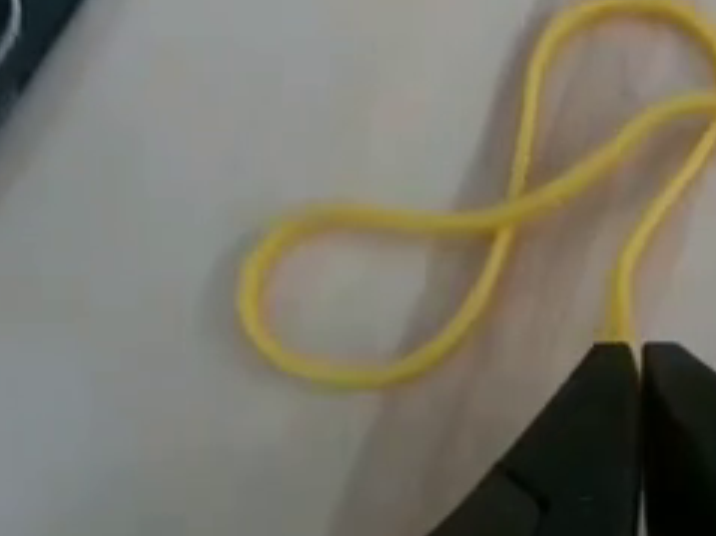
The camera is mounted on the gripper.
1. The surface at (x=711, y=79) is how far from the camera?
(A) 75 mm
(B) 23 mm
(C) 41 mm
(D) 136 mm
D
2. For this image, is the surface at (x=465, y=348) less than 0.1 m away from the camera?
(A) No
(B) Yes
A
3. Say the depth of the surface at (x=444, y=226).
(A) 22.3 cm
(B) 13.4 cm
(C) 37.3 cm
B
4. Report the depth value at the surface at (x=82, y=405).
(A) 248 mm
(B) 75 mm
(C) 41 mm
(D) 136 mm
D
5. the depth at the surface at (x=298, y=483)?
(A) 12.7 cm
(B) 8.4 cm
A
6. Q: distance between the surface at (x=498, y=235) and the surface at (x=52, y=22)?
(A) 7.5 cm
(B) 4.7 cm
A
